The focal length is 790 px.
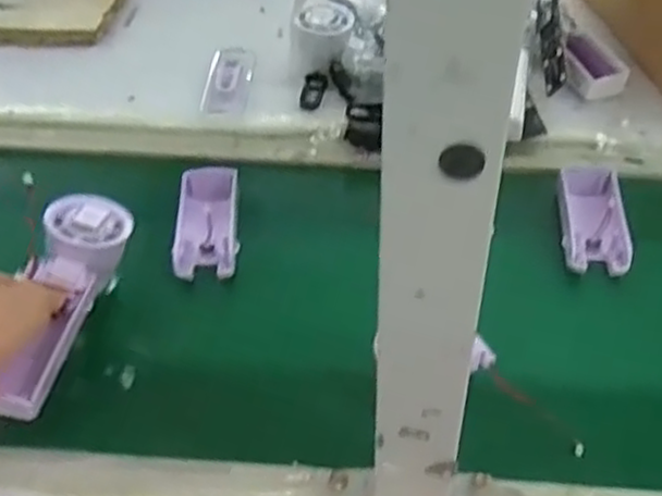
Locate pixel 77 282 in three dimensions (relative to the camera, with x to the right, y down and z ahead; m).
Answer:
(-0.170, 0.023, 0.538)

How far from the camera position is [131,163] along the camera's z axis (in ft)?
2.627

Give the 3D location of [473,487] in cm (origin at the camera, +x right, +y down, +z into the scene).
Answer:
(8.4, 14.1, 46.5)

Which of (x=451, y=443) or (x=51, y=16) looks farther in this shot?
(x=51, y=16)

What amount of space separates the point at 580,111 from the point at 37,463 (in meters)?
0.537

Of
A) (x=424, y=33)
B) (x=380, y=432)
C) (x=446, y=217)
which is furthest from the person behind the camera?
(x=380, y=432)

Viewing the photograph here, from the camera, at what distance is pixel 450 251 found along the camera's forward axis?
0.295m

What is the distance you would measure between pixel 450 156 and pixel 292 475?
28.6cm

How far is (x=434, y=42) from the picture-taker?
0.234 metres

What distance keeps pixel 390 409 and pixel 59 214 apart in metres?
0.306

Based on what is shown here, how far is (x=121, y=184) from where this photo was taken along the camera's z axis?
2.619 feet

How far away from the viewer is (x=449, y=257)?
0.973 feet

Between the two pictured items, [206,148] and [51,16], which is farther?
[51,16]

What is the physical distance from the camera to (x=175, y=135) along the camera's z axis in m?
0.723

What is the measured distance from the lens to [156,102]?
0.743m

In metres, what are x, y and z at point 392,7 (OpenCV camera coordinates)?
(0.018, -0.069, 0.226)

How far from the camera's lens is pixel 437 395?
13.98 inches

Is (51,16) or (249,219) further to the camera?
(51,16)

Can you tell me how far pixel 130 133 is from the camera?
0.724 metres

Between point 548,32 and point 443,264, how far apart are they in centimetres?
51.1

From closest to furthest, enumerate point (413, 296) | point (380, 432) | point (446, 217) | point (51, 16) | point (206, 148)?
point (446, 217)
point (413, 296)
point (380, 432)
point (206, 148)
point (51, 16)

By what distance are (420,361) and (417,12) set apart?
16.2 centimetres

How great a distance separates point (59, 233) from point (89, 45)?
32.7cm
